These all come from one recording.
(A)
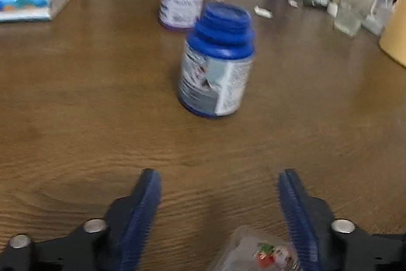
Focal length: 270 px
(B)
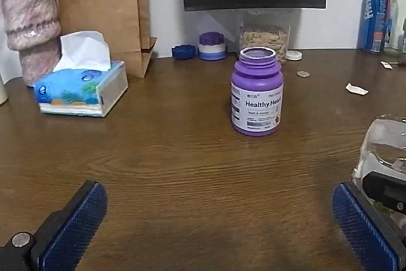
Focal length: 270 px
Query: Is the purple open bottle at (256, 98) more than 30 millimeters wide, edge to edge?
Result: Yes.
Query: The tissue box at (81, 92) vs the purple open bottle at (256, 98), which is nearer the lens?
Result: purple open bottle
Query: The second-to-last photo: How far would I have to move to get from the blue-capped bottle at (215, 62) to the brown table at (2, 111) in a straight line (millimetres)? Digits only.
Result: 222
